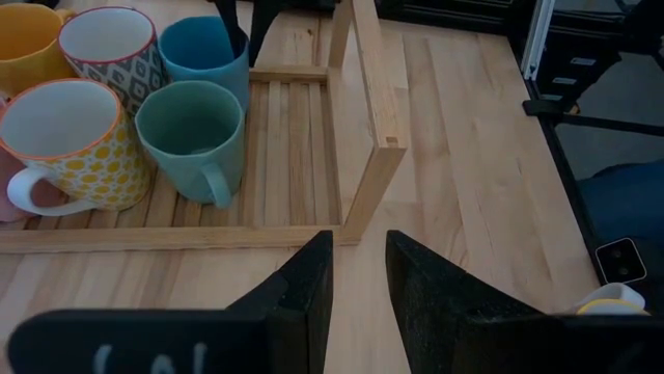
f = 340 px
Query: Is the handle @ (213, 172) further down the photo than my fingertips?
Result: No.
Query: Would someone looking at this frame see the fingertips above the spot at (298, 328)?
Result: Yes.
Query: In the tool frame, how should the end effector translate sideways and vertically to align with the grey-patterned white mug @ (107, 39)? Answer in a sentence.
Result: It's 22.7 cm to the left and 8.2 cm up in the gripper's frame.
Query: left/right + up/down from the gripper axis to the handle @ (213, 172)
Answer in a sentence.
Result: To line the gripper up with the handle @ (213, 172) in its own frame, it should move 11.2 cm to the left and 2.7 cm down.
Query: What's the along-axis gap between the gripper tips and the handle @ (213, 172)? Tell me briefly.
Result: 17.3 cm more.
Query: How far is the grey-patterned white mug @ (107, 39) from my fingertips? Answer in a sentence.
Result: I'd put it at 34.6 cm.
